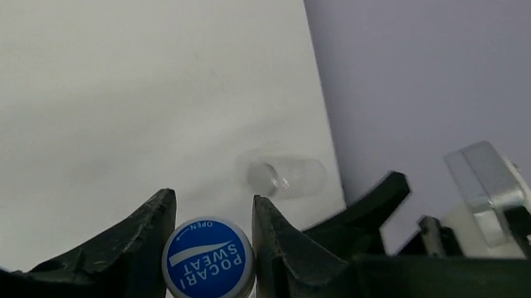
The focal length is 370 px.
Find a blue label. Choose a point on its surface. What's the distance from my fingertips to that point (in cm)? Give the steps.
Where the fingertips would meet: pixel (213, 199), depth ≈ 14.9 cm
Blue label: pixel (206, 253), depth ≈ 11.0 cm
Forward = object depth − fingertip depth = 11.0 − 14.9 = -3.9 cm
Right of the fingertips ≈ -0.1 cm
Down from the fingertips ≈ 1.2 cm
Distance = √(forward² + right² + down²) = √((-3.9)² + (-0.1)² + 1.2²) = 4.1 cm
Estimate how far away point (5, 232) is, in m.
0.399
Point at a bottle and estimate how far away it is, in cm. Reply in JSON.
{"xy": [200, 287], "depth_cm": 10.7}
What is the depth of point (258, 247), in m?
0.111
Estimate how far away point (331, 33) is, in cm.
76.2
